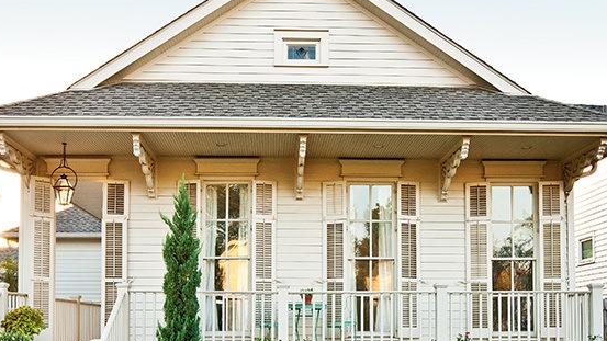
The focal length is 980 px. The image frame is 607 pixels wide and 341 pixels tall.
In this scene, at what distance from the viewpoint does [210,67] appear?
14.5m

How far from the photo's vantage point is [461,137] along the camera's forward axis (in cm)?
1265

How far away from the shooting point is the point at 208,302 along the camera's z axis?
1350cm

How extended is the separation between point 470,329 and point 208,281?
370cm

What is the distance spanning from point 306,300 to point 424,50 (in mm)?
4259

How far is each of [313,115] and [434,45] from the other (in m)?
2.71

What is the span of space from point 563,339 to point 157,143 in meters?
6.05

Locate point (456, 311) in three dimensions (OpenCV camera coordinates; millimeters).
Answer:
(2147, 1992, 13720)

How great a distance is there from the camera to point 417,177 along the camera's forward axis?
45.9 ft

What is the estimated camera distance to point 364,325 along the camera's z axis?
1355cm

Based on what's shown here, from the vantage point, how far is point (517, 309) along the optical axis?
1287cm

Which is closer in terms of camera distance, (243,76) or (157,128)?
(157,128)

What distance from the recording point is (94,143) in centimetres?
1319

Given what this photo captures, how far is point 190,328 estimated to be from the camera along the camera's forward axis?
1119 cm

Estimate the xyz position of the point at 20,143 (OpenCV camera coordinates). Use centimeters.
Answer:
(-380, -37, 1316)

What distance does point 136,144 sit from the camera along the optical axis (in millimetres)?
12377

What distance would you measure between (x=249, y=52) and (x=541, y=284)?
540 centimetres

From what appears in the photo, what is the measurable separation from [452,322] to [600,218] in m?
8.26

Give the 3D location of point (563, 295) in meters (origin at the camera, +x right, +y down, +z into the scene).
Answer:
(3.33, 1.60, 12.47)
